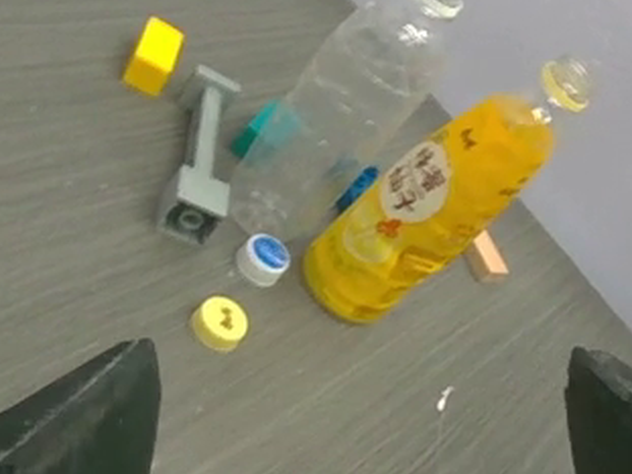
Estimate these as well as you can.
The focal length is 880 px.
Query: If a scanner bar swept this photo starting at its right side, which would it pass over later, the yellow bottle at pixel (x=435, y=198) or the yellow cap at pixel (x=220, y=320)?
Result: The yellow cap.
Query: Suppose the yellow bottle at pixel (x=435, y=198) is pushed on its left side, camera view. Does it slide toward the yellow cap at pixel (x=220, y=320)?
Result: No.
